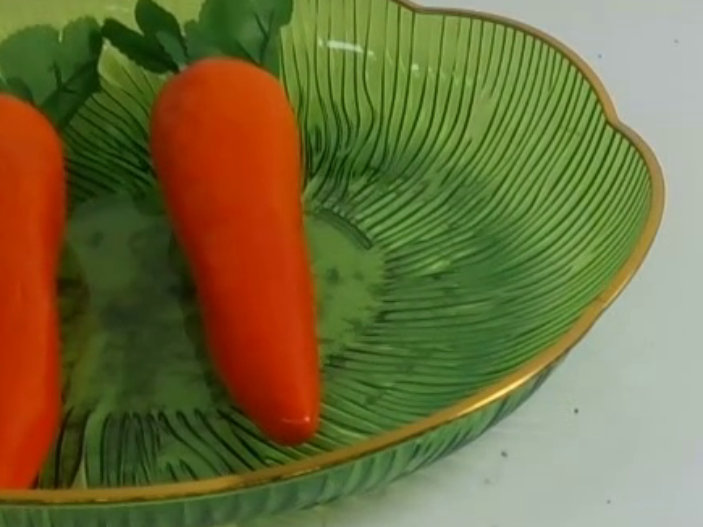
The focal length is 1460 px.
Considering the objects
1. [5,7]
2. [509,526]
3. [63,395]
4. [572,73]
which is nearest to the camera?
[509,526]

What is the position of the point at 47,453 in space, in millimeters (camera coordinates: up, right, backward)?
(-44, -68, -353)

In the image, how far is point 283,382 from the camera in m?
0.342

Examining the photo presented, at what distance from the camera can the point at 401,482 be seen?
1.116 ft

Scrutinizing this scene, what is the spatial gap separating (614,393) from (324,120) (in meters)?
0.144

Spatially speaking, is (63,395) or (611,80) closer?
(63,395)

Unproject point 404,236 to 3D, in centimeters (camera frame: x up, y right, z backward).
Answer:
(0.8, 1.5, -42.1)

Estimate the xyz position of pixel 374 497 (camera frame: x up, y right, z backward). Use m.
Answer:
(-0.053, 0.005, -0.338)

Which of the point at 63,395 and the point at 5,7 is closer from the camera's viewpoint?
the point at 63,395

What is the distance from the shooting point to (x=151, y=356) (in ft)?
1.256

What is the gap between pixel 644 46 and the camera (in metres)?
0.529

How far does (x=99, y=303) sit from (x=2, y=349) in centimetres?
6.0

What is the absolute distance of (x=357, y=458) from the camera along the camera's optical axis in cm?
29.3

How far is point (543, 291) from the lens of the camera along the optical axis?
0.378 m

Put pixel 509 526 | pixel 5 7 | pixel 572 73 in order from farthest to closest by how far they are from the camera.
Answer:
pixel 5 7 > pixel 572 73 > pixel 509 526

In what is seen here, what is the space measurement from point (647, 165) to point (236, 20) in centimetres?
14.3

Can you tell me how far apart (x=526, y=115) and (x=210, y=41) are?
0.098 meters

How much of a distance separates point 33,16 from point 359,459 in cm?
22.8

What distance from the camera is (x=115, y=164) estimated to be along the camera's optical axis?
452 mm

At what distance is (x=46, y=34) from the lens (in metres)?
0.461

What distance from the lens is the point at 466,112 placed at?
44.4 centimetres

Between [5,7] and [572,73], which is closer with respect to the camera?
[572,73]

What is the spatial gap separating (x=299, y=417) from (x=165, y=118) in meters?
0.111
